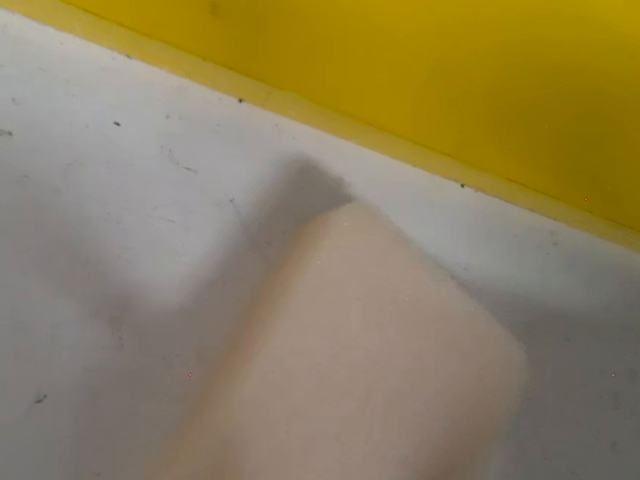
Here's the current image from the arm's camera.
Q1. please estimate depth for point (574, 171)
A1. About 8.0 inches from the camera.

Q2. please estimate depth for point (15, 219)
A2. About 4.4 inches from the camera.

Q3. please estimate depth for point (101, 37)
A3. About 5.0 inches from the camera.

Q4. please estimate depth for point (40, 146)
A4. About 4.7 inches from the camera.

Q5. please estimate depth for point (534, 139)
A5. About 7.7 inches from the camera.

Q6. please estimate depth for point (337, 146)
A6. About 6.6 inches from the camera.

